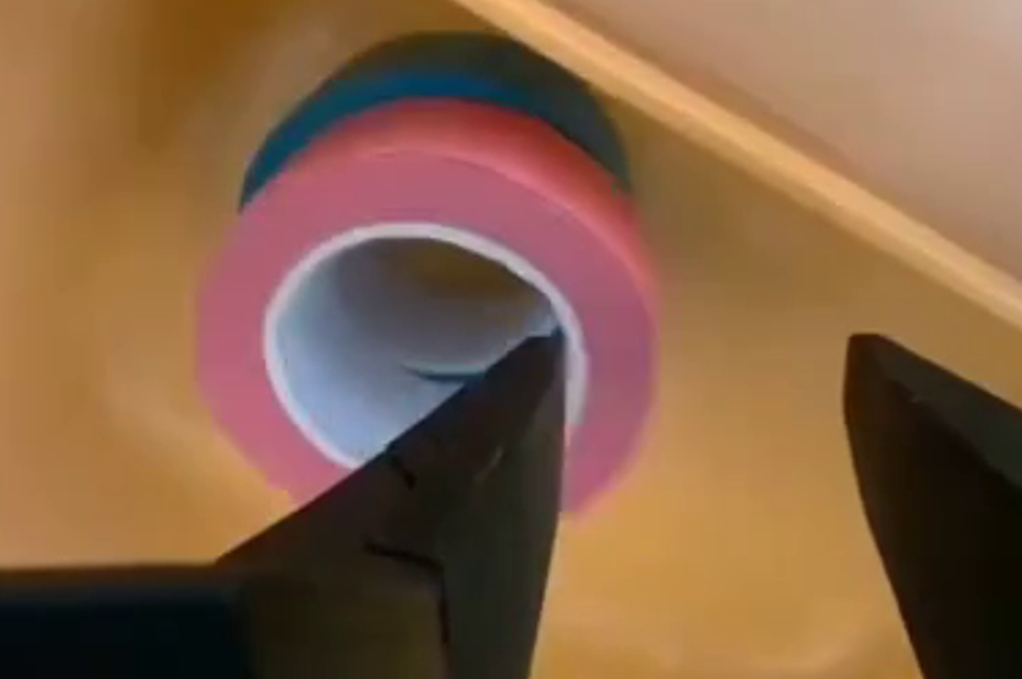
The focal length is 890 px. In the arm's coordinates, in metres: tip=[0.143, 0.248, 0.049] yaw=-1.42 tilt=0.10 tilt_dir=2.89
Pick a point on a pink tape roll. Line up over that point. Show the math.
Pink tape roll: pixel (423, 187)
Going straight down, the gripper lands at: (703, 176)
Offset right in the image ≈ -0.037 m
Offset up in the image ≈ 0.019 m
Image right, in the arm's axes = (cos(yaw), sin(yaw)) = (cos(-1.42), sin(-1.42)) = (0.150, -0.989)
Image up, in the arm's axes = (-sin(yaw), cos(yaw)) = (0.989, 0.150)
Move = offset right × image right + offset up × image up = -0.037 × (0.150, -0.989) + 0.019 × (0.989, 0.150) = (0.013, 0.039) m
Goal = tip + move = (0.143, 0.248) + (0.013, 0.039) = (0.156, 0.287) m
Length of the move = √(0.013² + 0.039²) = 0.041 m
Already lined up (within 0.02 m)? 0.041 ≥ 0.02, so no
